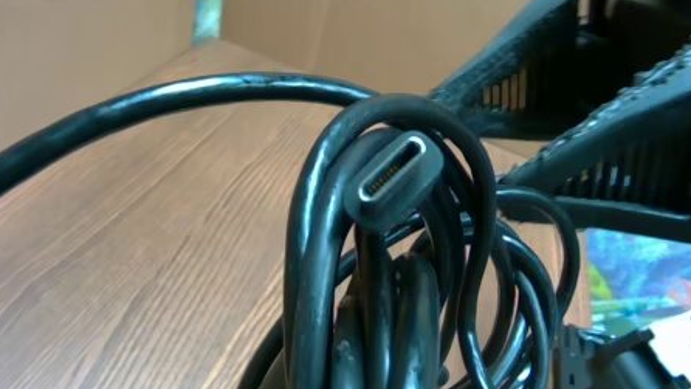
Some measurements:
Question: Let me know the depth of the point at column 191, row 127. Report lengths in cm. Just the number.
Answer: 81.1

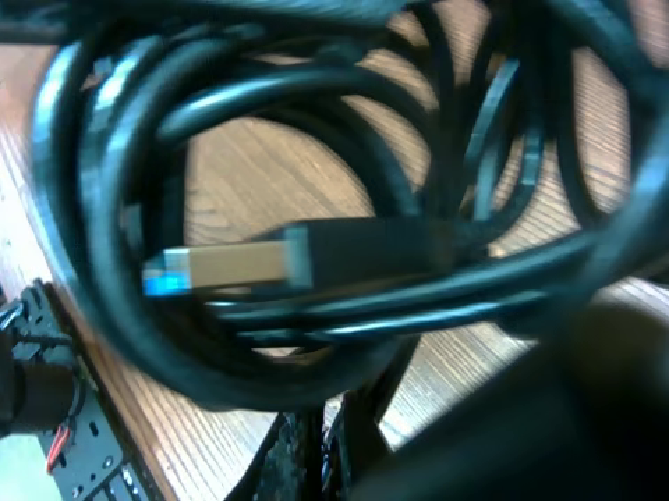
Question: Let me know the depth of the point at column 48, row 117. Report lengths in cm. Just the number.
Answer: 5.6

